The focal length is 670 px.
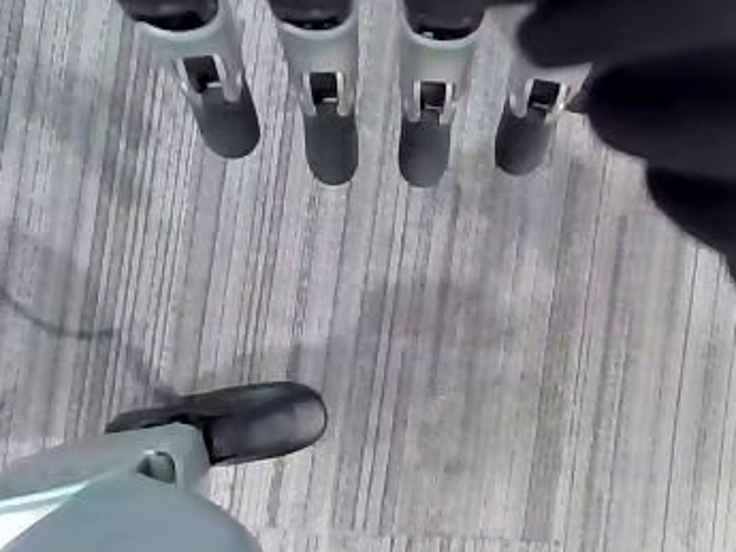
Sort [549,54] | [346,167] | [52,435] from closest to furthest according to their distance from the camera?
[549,54] < [346,167] < [52,435]

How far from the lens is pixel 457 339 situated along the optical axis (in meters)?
0.64

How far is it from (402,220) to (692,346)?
0.33 metres

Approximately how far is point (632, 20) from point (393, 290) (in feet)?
1.88

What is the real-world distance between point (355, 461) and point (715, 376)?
0.38 m

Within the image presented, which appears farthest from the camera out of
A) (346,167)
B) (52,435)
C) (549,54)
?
(52,435)

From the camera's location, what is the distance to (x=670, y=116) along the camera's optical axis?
66mm

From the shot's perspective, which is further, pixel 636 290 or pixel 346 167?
pixel 636 290

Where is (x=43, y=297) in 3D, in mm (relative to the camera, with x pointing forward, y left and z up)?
(612, 286, -20)

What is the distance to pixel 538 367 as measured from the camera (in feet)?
2.12

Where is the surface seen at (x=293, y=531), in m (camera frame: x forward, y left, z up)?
(0.618, 0.069, -0.241)

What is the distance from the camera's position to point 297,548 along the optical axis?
0.62 meters

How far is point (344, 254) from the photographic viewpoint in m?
0.63

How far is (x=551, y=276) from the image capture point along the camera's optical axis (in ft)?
2.12

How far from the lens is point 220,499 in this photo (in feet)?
2.00

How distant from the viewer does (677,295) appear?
0.66 metres

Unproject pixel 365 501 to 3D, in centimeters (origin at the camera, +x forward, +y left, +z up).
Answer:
(62.5, 0.1, -21.6)

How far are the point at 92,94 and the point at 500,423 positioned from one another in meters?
0.48

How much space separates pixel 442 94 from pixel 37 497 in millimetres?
323

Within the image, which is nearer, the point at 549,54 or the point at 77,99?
the point at 549,54

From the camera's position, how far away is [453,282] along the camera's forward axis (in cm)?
63.7

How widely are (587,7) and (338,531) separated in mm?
622

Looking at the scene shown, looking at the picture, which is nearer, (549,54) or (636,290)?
(549,54)
